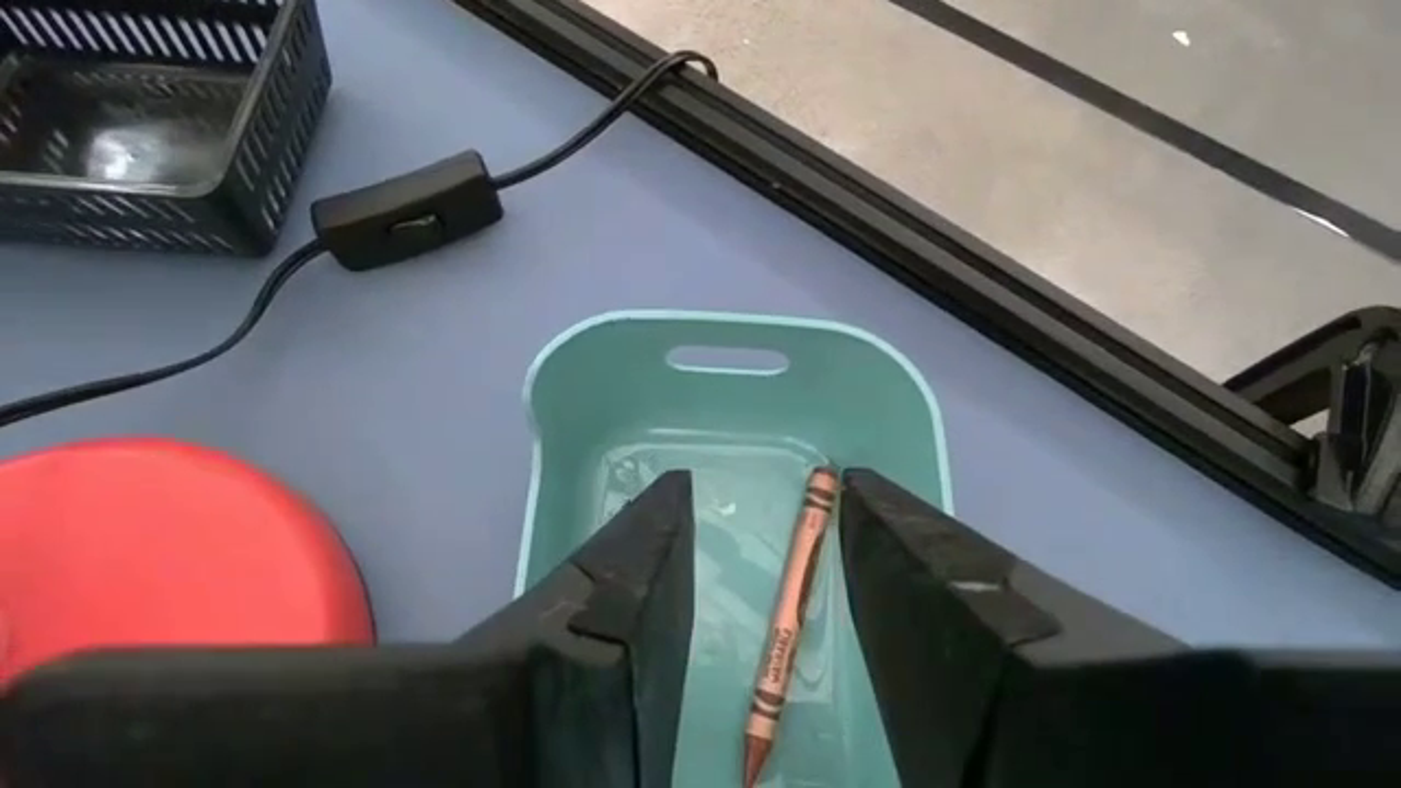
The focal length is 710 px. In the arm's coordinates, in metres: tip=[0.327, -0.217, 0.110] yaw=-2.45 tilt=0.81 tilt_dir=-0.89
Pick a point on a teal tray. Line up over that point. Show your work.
Teal tray: pixel (568, 395)
Going straight down, the gripper lands at: (734, 624)
Gap right in the image: about -0.046 m
Gap up in the image: about 0.054 m
Image right, in the arm's axes = (cos(yaw), sin(yaw)) = (cos(-2.45), sin(-2.45)) = (-0.770, -0.638)
Image up, in the arm's axes = (-sin(yaw), cos(yaw)) = (0.638, -0.770)
Move = gap right * image right + gap up * image up = -0.046 * (-0.770, -0.638) + 0.054 * (0.638, -0.770) = (0.070, -0.012) m
New position = tip + move = (0.327, -0.217) + (0.070, -0.012) = (0.397, -0.229) m
Length of the move = sqrt(0.070^2 + (-0.012)^2) = 0.071 m
Already lined up (within 0.02 m)? 0.071 >= 0.02, so no
